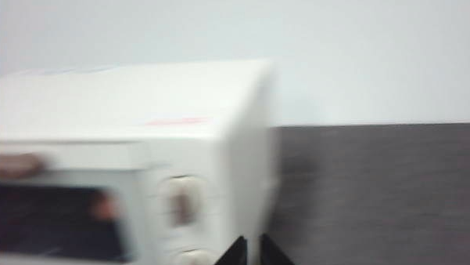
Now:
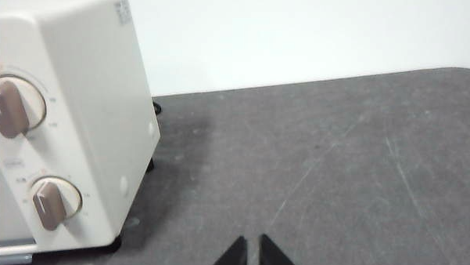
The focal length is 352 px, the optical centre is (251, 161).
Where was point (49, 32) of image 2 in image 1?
[220, 145]
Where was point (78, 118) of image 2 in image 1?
[230, 209]
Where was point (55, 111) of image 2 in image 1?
[214, 205]
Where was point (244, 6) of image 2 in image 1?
[368, 47]
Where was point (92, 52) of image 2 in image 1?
[243, 142]
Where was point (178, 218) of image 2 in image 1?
out of view
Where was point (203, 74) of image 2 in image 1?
[316, 109]
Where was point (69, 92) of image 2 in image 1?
[227, 189]
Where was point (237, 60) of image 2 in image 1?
[352, 98]
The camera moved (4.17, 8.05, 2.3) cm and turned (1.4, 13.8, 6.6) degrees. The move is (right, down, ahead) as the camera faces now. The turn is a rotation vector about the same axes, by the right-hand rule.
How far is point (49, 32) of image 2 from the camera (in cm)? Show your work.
Same point in image 1: (220, 145)
Lens distortion: small
With the camera's turn undone = (220, 145) rotated by (-1.4, -13.8, -6.6) degrees = (130, 162)
Parallax in y = 162 - 32 = 130 px
Pixels from centre = 162 - 161 = 1 px
Depth = (focal length * move down - pixels from centre * move ahead) / parallax = (352 * 8.05 - 1 * 2.3) / 130 = (2833.6 - 2.3) / 130 = 2831.3 / 130 = 21.8 cm
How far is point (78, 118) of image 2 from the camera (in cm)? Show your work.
Same point in image 1: (230, 209)
Lens distortion: small
With the camera's turn undone = (230, 209) rotated by (-1.4, -13.8, -6.6) degrees = (148, 227)
Parallax in y = 227 - 118 = 109 px
Pixels from centre = 227 - 161 = 66 px
Depth = (focal length * move down - pixels from centre * move ahead) / parallax = (352 * 8.05 - 66 * 2.3) / 109 = (2833.6 - 151.8) / 109 = 2681.8 / 109 = 24.6 cm
